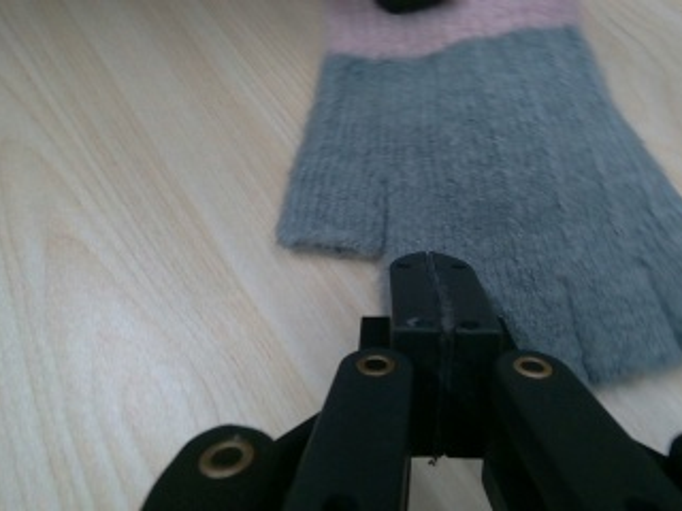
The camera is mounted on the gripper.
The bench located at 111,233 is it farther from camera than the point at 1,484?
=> yes
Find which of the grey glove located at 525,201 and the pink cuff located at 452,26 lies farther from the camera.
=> The pink cuff.
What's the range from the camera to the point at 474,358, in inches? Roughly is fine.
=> 3 inches from the camera.
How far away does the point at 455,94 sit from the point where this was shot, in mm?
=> The point at 455,94 sits about 145 millimetres away.
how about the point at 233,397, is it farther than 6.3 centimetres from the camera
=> yes
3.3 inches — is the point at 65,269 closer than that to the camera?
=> no
